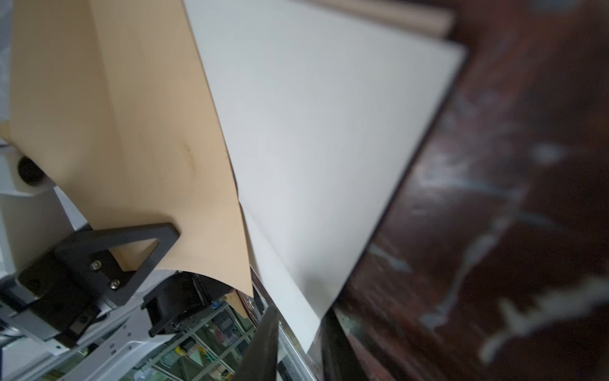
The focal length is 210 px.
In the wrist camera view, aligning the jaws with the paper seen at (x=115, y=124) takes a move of 13.1 cm to the left and 6.0 cm up.
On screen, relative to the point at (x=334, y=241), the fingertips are lower.
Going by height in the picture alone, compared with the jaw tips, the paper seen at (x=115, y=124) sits higher.
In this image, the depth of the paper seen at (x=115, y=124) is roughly 15.2 cm.
